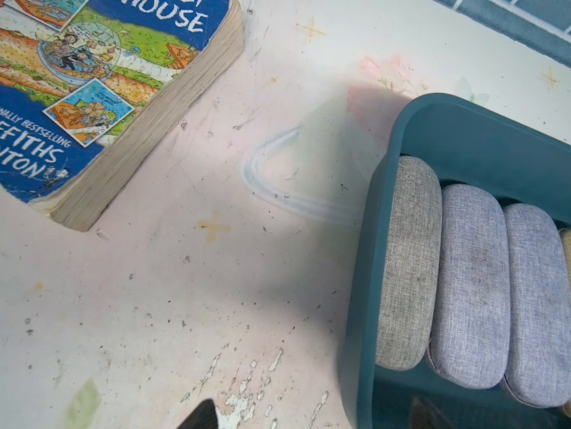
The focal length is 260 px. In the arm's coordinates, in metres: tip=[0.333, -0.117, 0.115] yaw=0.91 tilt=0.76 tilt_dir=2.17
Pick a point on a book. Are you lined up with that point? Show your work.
Book: pixel (75, 79)
Spot straight below the gripper: (275, 358)
Error right in the image ≈ -0.140 m
Error up in the image ≈ 0.171 m
Image right, in the arm's axes = (cos(yaw), sin(yaw)) = (cos(0.91), sin(0.91)) = (0.614, 0.790)
Image up, in the arm's axes = (-sin(yaw), cos(yaw)) = (-0.790, 0.614)
Move = error right · image right + error up · image up = -0.140 · (0.614, 0.790) + 0.171 · (-0.790, 0.614) = (-0.221, -0.006) m
Target = tip + move = (0.333, -0.117) + (-0.221, -0.006) = (0.112, -0.123) m
Distance to move = √((-0.221)² + (-0.006)²) = 0.221 m
Lined up (within 0.02 m)? 0.221 ≥ 0.02, so no
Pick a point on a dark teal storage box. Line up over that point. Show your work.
Dark teal storage box: pixel (477, 148)
Spot straight below the gripper: (275, 358)
Error right in the image ≈ 0.156 m
Error up in the image ≈ 0.154 m
Image right, in the arm's axes = (cos(yaw), sin(yaw)) = (cos(0.91), sin(0.91)) = (0.614, 0.790)
Image up, in the arm's axes = (-sin(yaw), cos(yaw)) = (-0.790, 0.614)
Move = error right · image right + error up · image up = 0.156 · (0.614, 0.790) + 0.154 · (-0.790, 0.614) = (-0.026, 0.218) m
Target = tip + move = (0.333, -0.117) + (-0.026, 0.218) = (0.307, 0.101) m
Distance to move = √((-0.026)² + 0.218²) = 0.220 m
Already lined up (within 0.02 m)? 0.220 ≥ 0.02, so no
